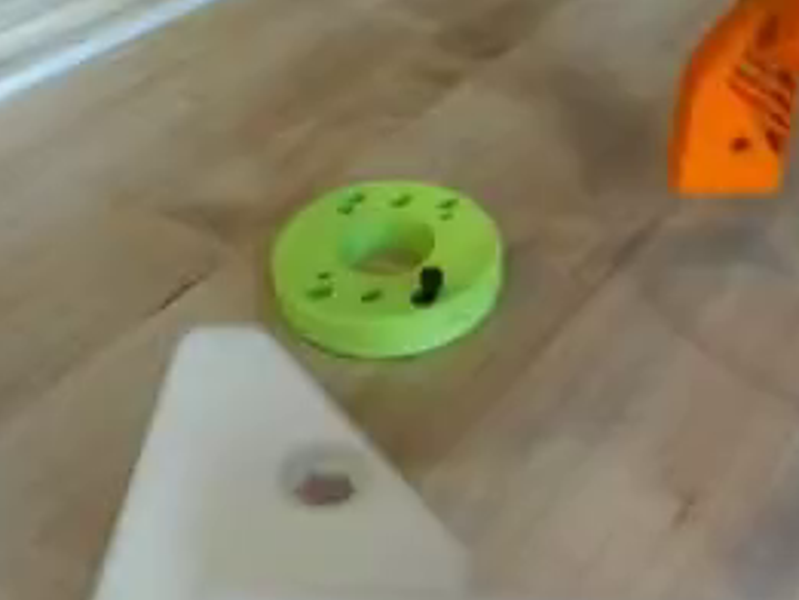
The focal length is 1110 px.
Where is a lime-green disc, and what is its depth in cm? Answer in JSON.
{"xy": [387, 261], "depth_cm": 44.5}
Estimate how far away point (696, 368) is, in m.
0.405
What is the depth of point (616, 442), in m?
0.379
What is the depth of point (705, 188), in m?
0.418
